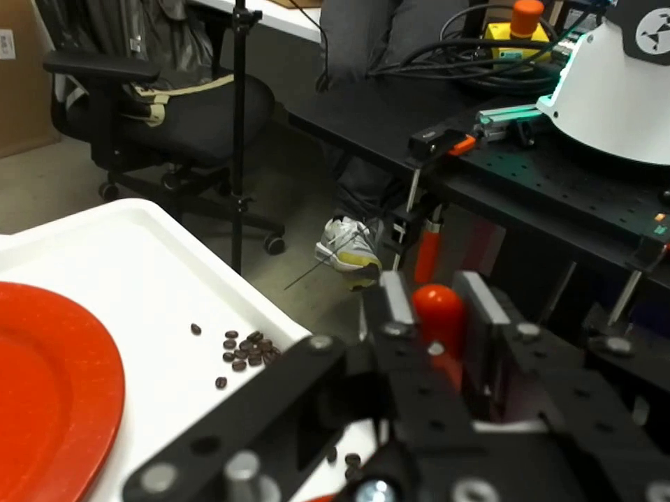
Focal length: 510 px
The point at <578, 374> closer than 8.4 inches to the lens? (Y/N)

Y

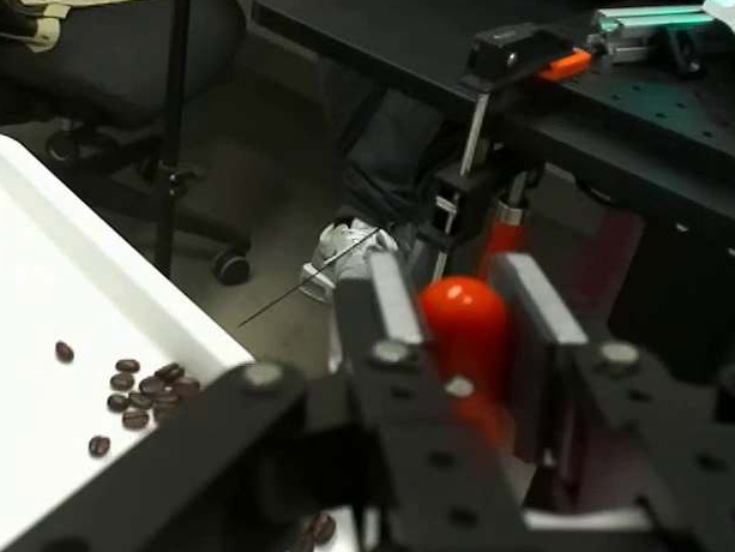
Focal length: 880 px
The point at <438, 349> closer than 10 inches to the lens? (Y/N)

Y

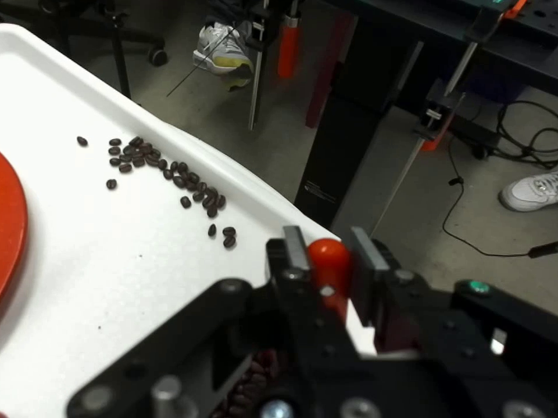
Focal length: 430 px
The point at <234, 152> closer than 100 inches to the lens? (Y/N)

Y

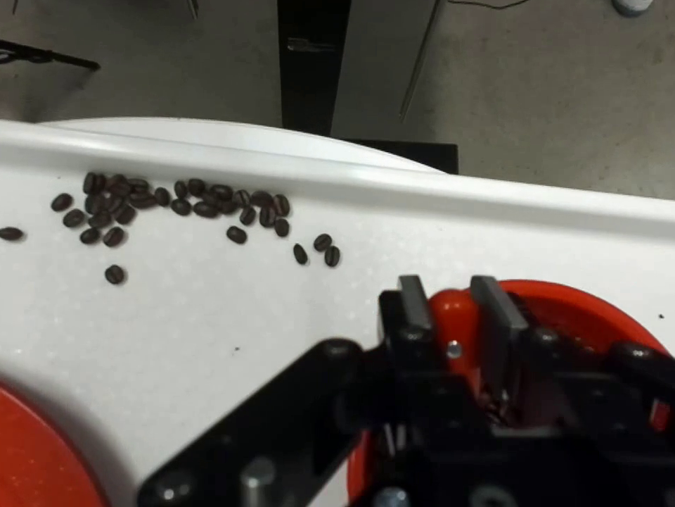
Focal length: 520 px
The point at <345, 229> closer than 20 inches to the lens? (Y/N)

Y

